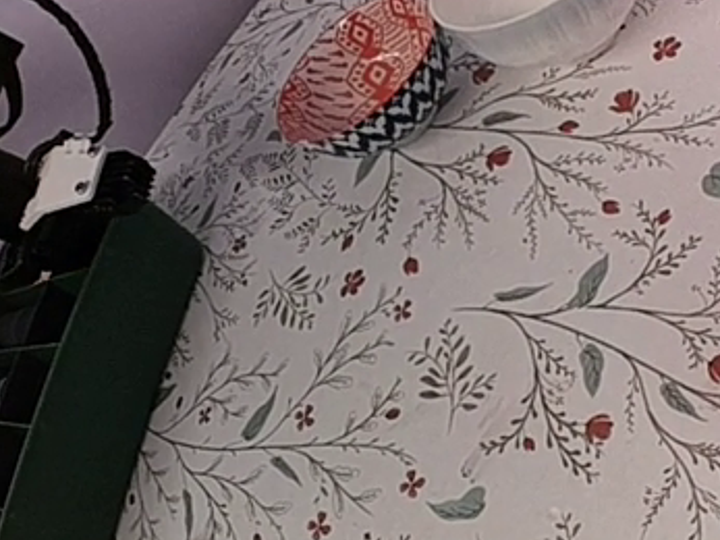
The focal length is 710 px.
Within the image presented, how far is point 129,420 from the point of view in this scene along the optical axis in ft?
1.463

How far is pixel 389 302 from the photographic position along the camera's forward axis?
14.50 inches

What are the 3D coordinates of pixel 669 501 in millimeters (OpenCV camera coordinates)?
(110, 81, 226)

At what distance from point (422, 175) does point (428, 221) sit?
3.5 centimetres

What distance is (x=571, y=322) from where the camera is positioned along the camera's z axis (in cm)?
29.1

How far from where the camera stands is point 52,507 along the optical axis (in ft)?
1.275

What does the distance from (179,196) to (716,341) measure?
0.464 m

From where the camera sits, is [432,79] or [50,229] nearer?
[432,79]

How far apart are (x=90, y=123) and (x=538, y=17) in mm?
554

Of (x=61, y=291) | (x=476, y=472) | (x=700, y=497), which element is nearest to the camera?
(x=700, y=497)

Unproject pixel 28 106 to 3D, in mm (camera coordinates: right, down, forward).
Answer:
(-344, -174, 672)

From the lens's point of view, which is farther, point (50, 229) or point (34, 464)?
point (50, 229)

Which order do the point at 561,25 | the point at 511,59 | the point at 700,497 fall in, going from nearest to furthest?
1. the point at 700,497
2. the point at 561,25
3. the point at 511,59

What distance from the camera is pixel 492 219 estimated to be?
35.1 cm

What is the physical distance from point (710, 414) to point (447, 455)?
11.5cm

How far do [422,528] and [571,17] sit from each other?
24.1 centimetres

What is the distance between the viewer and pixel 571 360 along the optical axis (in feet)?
0.926

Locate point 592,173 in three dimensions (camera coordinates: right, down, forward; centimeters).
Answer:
(11.1, -4.7, 32.5)

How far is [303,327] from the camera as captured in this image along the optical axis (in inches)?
15.77

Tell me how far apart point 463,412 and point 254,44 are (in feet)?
1.586

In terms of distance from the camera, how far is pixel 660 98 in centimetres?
31.9

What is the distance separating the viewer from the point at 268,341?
0.416 metres

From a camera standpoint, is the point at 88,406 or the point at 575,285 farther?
the point at 88,406
